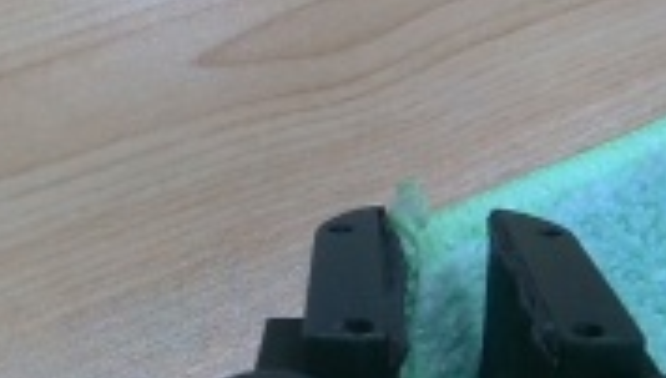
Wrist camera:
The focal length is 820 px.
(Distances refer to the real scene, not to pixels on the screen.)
pixel (338, 9) to pixel (570, 5) dist	43 mm
pixel (349, 95) depth	139 mm
depth reading for pixel (570, 5)	153 mm
sensor-to-pixel (529, 342) distance	81 mm
camera-to-pixel (338, 9) distance	149 mm
real distance pixel (349, 95) to pixel (615, 50)	50 mm
measured depth of pixel (439, 166)	132 mm
